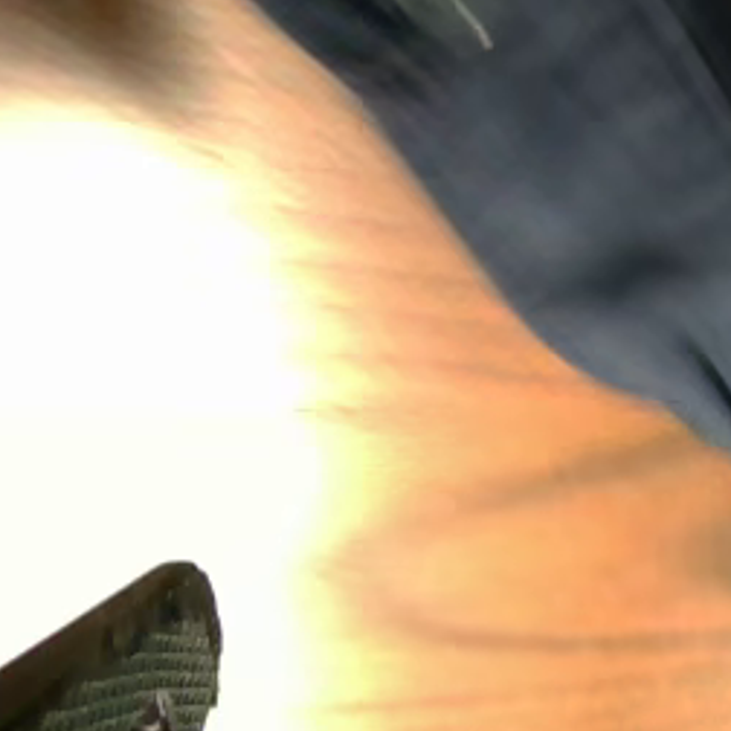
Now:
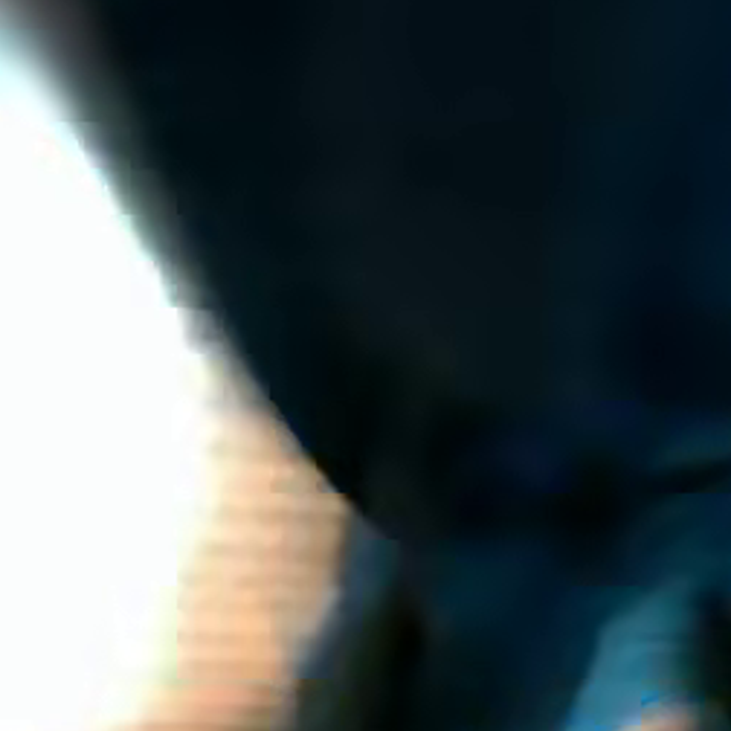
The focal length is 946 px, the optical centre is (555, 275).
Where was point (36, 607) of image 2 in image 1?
out of view
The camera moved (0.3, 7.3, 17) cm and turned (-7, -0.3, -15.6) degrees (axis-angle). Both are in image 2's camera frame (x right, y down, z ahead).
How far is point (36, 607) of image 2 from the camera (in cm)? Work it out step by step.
Match in image 1: out of view, so can't triangulate
Estimated depth ≈ 10.1 cm
